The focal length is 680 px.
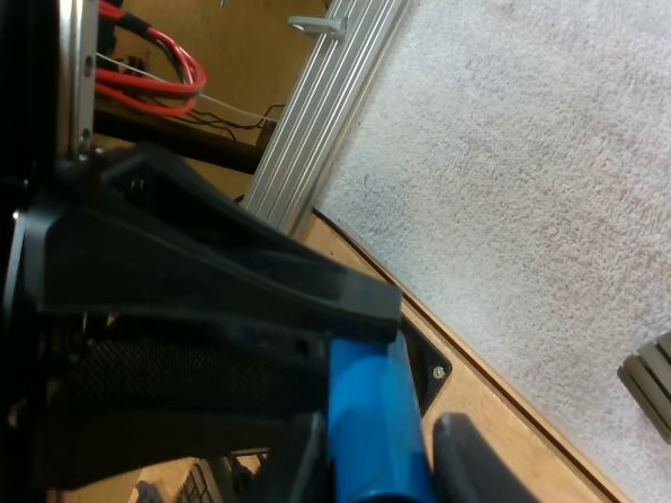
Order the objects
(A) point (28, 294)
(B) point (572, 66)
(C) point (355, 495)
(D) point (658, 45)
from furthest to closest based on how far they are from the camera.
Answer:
(B) point (572, 66)
(D) point (658, 45)
(A) point (28, 294)
(C) point (355, 495)

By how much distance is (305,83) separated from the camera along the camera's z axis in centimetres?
60.0

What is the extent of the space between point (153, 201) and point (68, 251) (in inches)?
1.50

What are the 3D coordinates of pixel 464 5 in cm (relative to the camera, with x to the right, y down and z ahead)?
(9.3, -17.8, 50.2)

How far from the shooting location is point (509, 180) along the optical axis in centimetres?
44.8

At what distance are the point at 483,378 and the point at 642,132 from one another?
177 millimetres

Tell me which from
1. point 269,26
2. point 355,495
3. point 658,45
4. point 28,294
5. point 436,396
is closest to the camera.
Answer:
point 355,495

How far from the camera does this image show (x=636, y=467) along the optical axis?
0.358m

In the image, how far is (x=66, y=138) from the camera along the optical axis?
0.505ft

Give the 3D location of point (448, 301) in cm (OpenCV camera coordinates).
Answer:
(7.8, 3.4, 47.0)

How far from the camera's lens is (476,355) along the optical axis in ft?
1.474

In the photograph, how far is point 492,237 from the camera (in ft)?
1.476

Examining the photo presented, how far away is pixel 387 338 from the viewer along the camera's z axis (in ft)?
0.487

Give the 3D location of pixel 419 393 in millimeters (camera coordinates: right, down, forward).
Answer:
(58, 98, 469)

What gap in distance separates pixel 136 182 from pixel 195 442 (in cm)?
6.3

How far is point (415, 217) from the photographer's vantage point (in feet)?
1.658

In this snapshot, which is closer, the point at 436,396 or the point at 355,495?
the point at 355,495

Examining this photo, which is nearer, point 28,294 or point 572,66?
point 28,294

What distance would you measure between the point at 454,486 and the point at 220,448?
0.265 feet

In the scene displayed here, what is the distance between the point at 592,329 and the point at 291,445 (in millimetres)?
327

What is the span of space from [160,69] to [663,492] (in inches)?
95.13

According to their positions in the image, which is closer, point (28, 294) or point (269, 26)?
point (28, 294)

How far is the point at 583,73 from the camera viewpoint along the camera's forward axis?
0.419 meters
